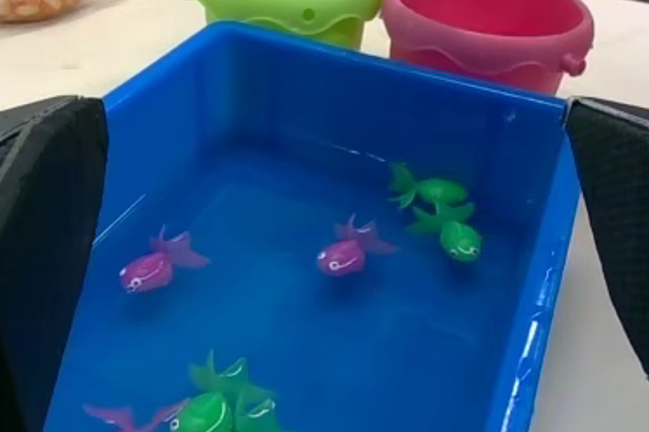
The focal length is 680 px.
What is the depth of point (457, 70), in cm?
34.1
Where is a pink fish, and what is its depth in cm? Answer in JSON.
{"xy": [148, 273], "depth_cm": 28.8}
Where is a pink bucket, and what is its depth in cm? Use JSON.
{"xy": [507, 47], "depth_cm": 33.3}
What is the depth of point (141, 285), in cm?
28.4
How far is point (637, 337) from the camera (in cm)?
8.0
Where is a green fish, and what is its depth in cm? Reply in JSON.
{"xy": [438, 191], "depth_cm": 32.4}
